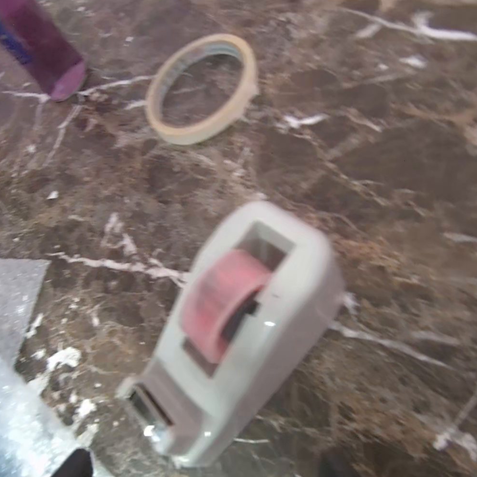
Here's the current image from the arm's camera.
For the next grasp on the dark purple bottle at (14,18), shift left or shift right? Left, judging by the image.
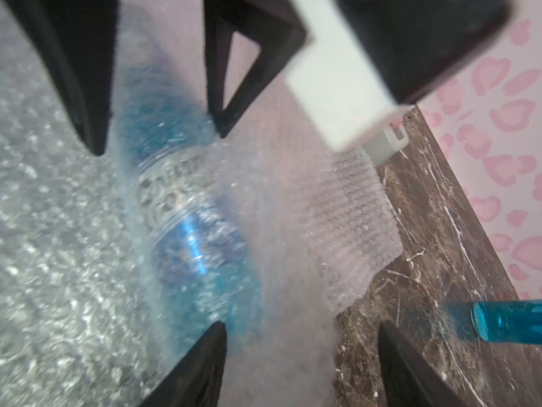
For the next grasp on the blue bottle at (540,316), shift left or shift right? Right, judging by the image.
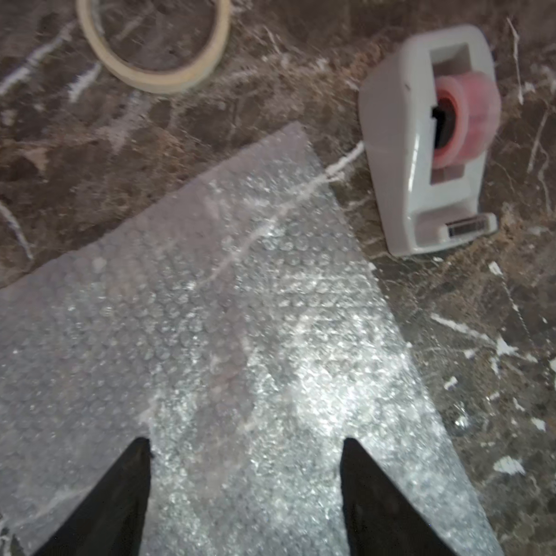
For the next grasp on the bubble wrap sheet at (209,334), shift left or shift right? Left, judging by the image.
